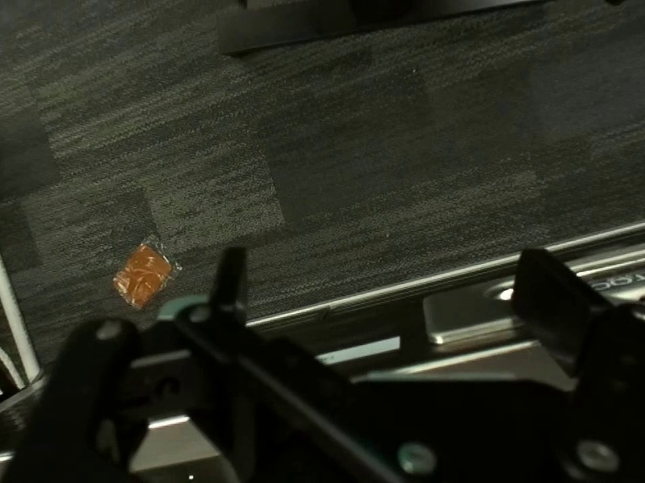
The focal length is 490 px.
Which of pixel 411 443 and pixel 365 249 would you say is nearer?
pixel 411 443

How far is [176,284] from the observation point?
1.272m

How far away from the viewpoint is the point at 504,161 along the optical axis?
110.1cm

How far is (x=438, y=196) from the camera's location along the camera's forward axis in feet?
3.719

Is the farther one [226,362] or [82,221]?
[82,221]

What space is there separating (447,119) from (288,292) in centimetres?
54.5

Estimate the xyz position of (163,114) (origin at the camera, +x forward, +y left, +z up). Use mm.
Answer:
(1200, 393, 315)

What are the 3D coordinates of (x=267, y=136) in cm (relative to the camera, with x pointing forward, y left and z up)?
(116.7, 13.1, 25.0)

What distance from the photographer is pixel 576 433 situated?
7.3 cm

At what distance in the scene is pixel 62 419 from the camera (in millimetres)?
80

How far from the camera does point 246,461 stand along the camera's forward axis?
9.8 centimetres

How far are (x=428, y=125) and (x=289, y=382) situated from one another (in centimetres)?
109.0

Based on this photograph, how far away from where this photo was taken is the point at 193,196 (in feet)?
4.008

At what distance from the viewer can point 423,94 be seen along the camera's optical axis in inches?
43.33

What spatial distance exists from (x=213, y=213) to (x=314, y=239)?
261 millimetres

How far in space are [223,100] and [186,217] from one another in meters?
0.304

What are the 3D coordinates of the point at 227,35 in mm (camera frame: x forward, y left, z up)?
(1113, 217, 469)

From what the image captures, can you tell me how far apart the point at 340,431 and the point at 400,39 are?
1132 millimetres

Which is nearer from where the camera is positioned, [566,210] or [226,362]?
[226,362]

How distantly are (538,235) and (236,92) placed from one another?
76.2cm

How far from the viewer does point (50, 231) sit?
4.276ft
